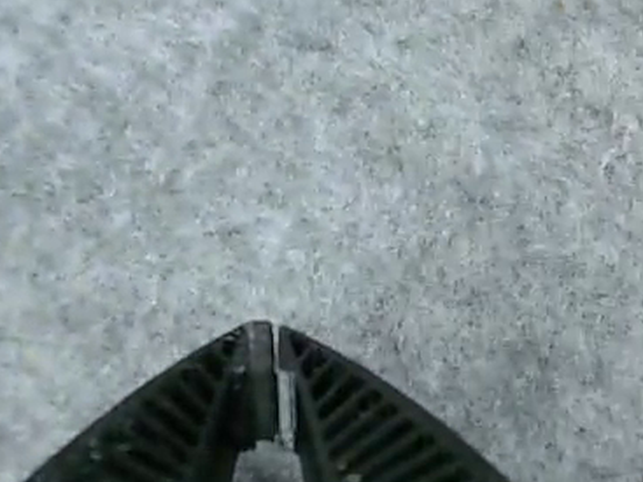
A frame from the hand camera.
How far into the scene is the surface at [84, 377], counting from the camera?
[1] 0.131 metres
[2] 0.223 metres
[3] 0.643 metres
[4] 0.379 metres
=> [1]
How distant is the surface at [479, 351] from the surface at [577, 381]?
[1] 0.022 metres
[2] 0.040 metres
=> [1]
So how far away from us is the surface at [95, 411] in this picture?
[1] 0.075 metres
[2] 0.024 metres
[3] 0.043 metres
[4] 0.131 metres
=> [4]
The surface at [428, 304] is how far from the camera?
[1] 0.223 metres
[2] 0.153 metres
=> [2]
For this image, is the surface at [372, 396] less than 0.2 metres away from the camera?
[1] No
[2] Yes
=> [2]
